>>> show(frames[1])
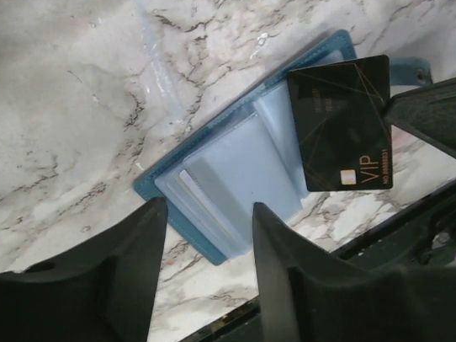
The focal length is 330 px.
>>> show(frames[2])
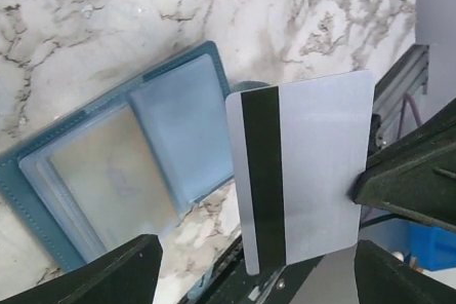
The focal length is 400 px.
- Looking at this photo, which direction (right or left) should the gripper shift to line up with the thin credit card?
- right
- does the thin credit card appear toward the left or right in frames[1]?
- right
